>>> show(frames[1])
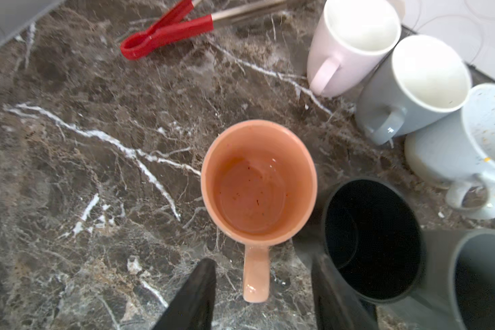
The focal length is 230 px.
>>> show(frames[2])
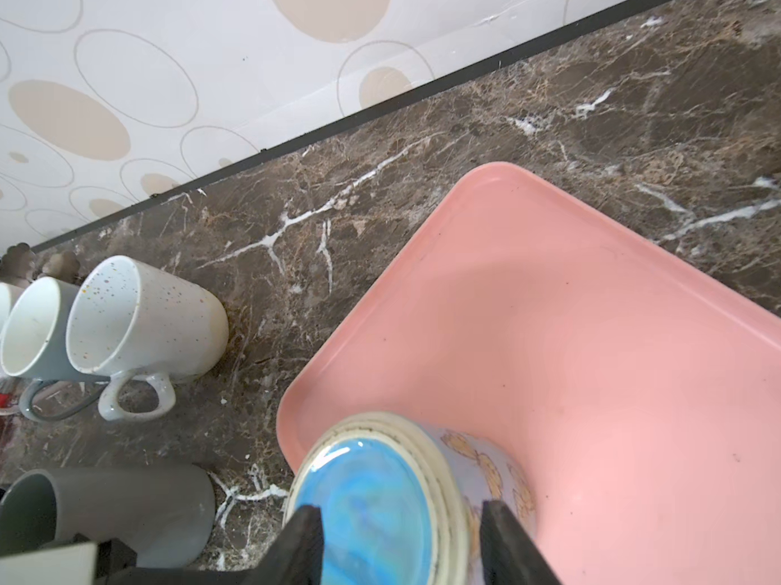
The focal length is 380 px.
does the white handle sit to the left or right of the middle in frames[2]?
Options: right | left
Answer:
left
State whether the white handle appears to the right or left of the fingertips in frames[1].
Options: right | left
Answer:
right
